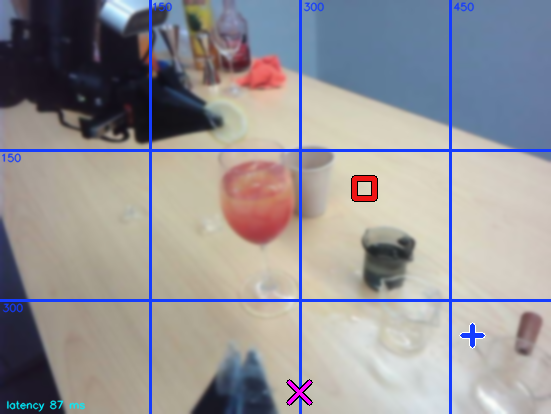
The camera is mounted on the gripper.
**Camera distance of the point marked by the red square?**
0.662 metres

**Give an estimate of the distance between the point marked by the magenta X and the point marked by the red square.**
0.366 metres

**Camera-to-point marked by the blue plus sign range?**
0.430 metres

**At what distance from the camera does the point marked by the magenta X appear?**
0.392 metres

